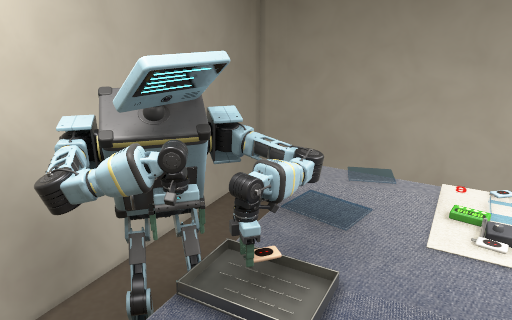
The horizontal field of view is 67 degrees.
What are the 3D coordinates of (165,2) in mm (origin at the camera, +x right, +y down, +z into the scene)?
(-574, -1000, 2469)

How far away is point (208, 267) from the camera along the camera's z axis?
1182 mm

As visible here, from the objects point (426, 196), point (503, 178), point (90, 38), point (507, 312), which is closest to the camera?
point (507, 312)

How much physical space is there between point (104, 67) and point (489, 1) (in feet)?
8.47

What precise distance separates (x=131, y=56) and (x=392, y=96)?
2.06m

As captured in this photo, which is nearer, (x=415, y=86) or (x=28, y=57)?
(x=28, y=57)

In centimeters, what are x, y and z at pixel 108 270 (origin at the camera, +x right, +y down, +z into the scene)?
(-91.4, 68.4, 240.9)

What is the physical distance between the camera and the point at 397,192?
5.694ft

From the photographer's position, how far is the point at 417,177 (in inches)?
129.09

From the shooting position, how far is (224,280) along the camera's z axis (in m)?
1.12

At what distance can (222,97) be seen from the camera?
3.21m

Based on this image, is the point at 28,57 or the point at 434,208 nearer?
the point at 434,208

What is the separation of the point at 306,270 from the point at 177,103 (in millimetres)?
682

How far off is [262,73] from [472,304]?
2.96 m

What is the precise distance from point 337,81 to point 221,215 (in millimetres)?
1516

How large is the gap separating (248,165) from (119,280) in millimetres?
1788

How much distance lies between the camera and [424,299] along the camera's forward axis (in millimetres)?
1061

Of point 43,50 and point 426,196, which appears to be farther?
point 43,50

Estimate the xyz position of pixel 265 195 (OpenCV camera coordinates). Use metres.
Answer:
(0.026, 0.098, 1.074)

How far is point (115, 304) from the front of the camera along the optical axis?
2126 millimetres

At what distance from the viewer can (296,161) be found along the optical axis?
1.17 m

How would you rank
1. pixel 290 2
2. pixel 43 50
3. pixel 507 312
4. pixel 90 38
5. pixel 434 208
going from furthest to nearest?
pixel 290 2 > pixel 90 38 > pixel 43 50 > pixel 434 208 > pixel 507 312

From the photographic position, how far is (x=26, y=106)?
1.80 m
